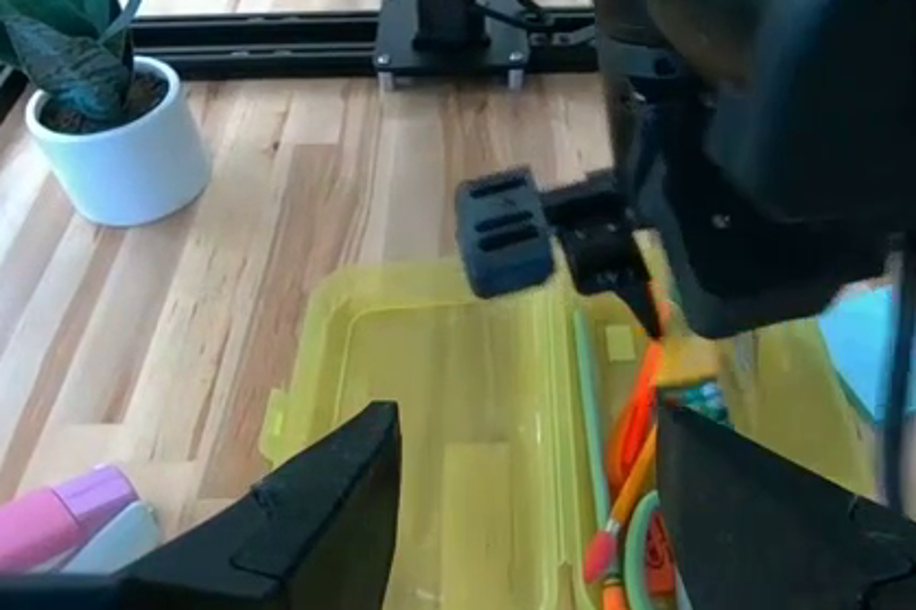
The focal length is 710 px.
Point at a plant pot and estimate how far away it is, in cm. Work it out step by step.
Pixel: (134, 167)
Opposite edges: (55, 171), (193, 121)
Apparent size = √((193 − 55)² + (171 − 121)²) = 147 px
Physical size ≈ 9.2 cm
Distance = focal length × physical size / apparent size = 710 × 9.2 / 147 = 44.4 cm
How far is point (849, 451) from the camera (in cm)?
36.4
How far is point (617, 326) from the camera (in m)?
0.419
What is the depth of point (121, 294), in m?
0.447
